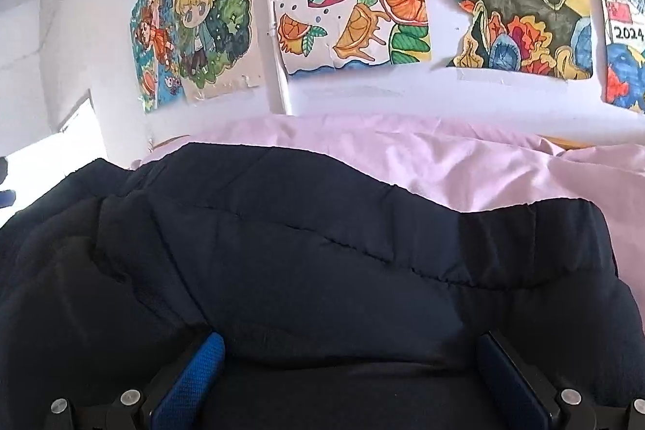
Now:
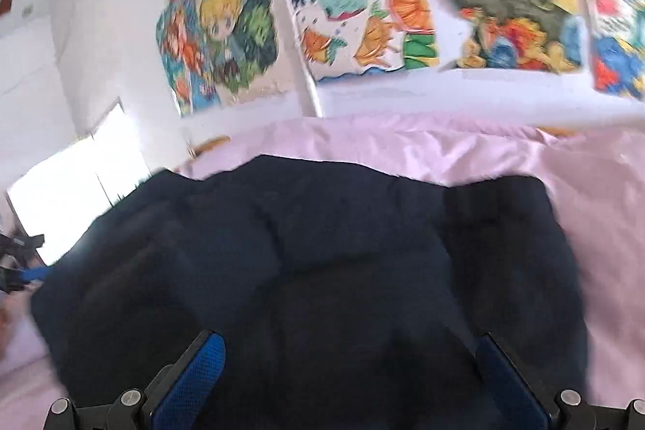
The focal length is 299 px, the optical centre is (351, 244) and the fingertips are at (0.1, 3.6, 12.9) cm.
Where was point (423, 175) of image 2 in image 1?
[411, 182]
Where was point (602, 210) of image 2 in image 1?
[634, 232]
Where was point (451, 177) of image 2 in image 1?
[446, 186]
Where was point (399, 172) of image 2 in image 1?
[386, 179]
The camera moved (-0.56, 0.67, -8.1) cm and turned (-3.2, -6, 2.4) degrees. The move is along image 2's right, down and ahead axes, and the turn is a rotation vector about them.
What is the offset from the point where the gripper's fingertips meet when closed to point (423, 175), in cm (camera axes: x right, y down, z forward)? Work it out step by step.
In image 1: (411, 182)
Lens distortion: too large to triangulate
Depth by eye ≈ 34.9 cm
Right of the camera ≈ 8.8 cm
Down from the camera ≈ -8.4 cm
From the fingertips = (right, down, depth) - fingertips = (8.8, -8.4, 34.9) - (0.1, 3.6, 12.9) = (8.7, -12.0, 22.0) cm
Between the fingers? no
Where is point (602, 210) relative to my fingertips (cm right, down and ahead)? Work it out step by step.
In image 1: (634, 232)
Lens distortion: too large to triangulate
Depth by eye ≈ 20.7 cm
Right of the camera ≈ 23.8 cm
Down from the camera ≈ -3.3 cm
From the fingertips = (right, down, depth) - fingertips = (23.8, -3.3, 20.7) - (0.1, 3.6, 12.9) = (23.7, -6.9, 7.8) cm
Between the fingers? no
